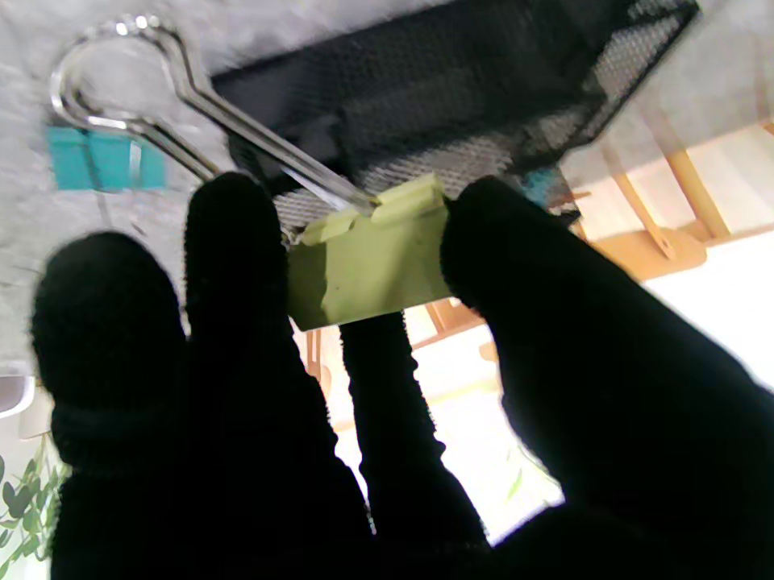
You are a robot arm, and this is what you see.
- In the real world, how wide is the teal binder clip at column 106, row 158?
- 29 mm
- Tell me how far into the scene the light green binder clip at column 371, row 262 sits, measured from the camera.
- 110 mm
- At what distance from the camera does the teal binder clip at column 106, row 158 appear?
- 208 mm
